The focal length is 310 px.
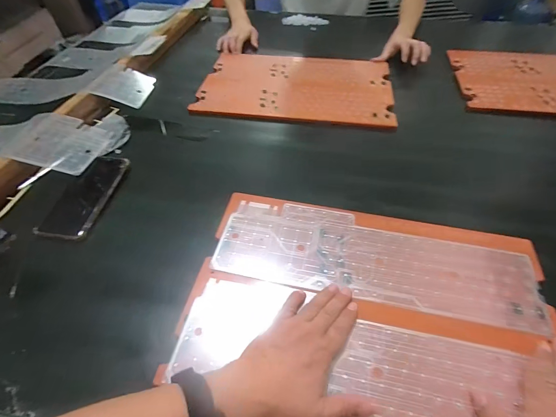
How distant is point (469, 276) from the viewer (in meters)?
0.391

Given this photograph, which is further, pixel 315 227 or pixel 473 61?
pixel 473 61

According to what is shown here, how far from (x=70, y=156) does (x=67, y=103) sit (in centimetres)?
16.2

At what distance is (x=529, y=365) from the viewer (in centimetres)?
32.0

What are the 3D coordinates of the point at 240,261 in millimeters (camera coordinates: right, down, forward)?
(-51, 71, 410)

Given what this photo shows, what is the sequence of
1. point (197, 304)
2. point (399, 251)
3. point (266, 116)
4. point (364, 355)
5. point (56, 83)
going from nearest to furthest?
1. point (364, 355)
2. point (197, 304)
3. point (399, 251)
4. point (266, 116)
5. point (56, 83)

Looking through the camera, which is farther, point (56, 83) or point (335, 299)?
point (56, 83)

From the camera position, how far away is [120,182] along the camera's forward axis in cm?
50.3

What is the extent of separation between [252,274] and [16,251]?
33.7cm

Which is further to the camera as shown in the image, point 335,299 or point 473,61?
point 473,61

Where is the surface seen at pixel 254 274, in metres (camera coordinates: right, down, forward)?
(-0.030, 0.086, 0.399)

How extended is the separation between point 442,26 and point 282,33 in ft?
3.383

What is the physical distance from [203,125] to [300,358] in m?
0.474

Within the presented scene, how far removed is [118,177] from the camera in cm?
50.6

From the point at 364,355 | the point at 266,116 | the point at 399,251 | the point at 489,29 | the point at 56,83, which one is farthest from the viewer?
the point at 489,29

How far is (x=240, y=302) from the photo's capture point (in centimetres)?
37.6

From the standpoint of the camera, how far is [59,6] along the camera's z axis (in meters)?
1.093

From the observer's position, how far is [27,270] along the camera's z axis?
41.3cm

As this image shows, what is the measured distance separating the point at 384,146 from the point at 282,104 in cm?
22.8

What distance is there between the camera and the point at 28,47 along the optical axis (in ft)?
3.028

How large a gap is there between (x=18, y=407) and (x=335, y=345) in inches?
13.26

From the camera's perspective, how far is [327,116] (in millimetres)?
624

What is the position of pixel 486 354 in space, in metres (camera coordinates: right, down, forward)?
(0.228, 0.159, 0.333)
